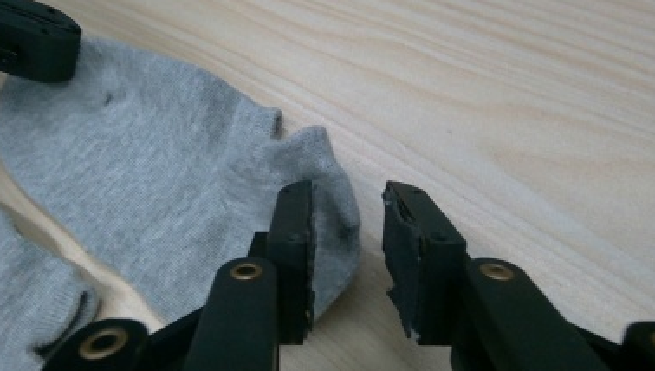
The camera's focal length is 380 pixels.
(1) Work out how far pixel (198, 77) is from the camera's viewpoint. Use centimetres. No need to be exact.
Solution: About 13 centimetres.
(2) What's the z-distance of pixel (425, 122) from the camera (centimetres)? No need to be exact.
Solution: About 14 centimetres.
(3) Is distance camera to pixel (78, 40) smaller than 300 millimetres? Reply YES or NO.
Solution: YES.
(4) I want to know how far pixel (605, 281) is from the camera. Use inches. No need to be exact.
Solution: About 4 inches.
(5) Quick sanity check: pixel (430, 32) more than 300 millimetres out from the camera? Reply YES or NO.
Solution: NO.
